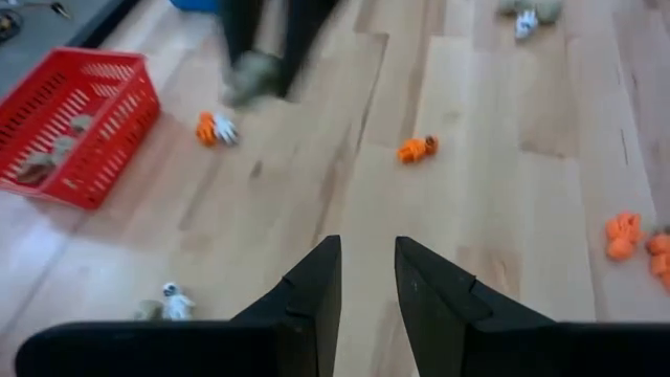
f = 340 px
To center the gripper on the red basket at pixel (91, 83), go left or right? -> left
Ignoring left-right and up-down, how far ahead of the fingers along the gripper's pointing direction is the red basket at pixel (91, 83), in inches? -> 10.7
